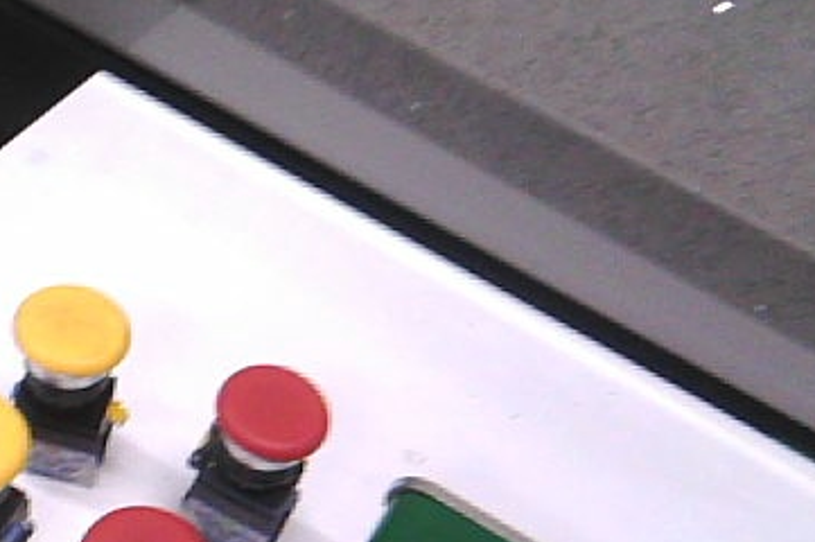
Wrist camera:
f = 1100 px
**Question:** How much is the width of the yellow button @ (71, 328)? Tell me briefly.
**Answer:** Somewhere near 36mm.

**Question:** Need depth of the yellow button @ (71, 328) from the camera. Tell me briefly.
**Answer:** Somewhere near 355mm.

